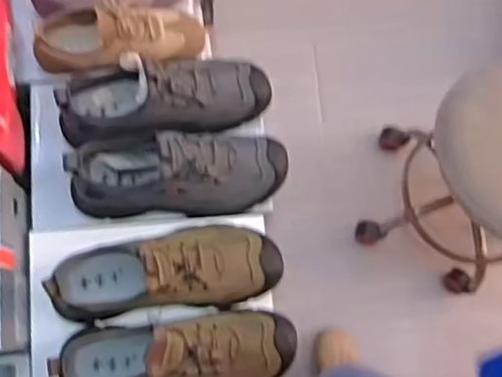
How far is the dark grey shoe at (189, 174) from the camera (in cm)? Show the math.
Opposite edges: (63, 167), (288, 163)
Real size across the line of sight ≈ 27.5 cm
Size in the image = √((288 − 63)² + (167 − 163)²) = 225 px
Focal length ≈ 640 px
Depth = focal length × real size ÷ size in the image = 640 × 27.5 ÷ 225 = 78.2 cm
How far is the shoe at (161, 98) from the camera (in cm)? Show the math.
Opposite edges: (58, 108), (270, 86)
Real size across the line of sight ≈ 26.5 cm
Size in the image = √((270 − 58)² + (108 − 86)²) = 213 px
Depth = focal length × real size ÷ size in the image = 640 × 26.5 ÷ 213 = 79.6 cm
